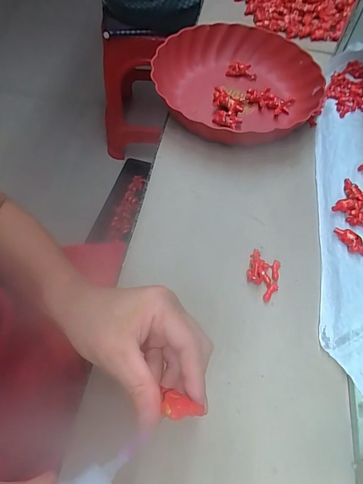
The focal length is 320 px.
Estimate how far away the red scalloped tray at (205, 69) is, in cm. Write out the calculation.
Opposite edges: (153, 84), (325, 84)
Real span: about 25.9 cm
Apparent span = 325 - 153 = 172 px
Distance from the camera = focal length * real span / apparent span = 320 * 25.9 / 172 = 48.2 cm
